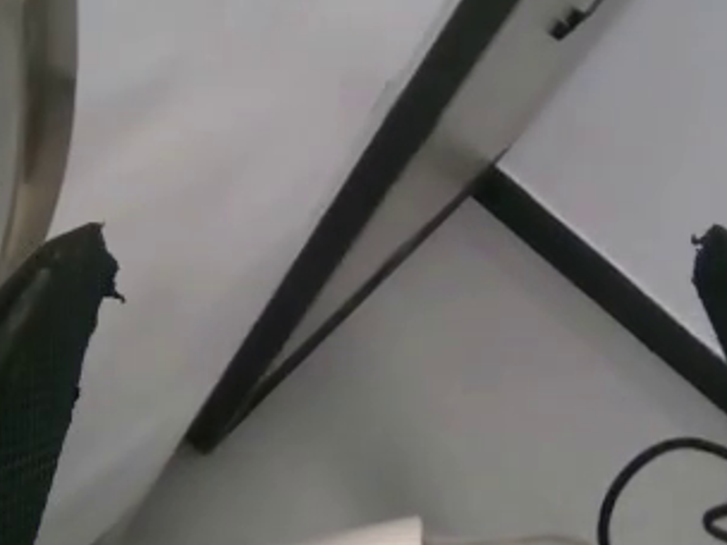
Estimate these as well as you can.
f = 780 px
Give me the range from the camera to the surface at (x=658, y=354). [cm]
about 137.2cm

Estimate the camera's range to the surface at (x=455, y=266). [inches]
about 50.3in

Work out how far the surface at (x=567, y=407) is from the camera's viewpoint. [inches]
about 47.8in

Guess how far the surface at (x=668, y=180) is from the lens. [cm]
about 127.5cm

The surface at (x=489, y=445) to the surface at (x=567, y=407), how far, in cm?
about 19.1cm

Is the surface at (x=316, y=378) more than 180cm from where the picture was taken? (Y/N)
N

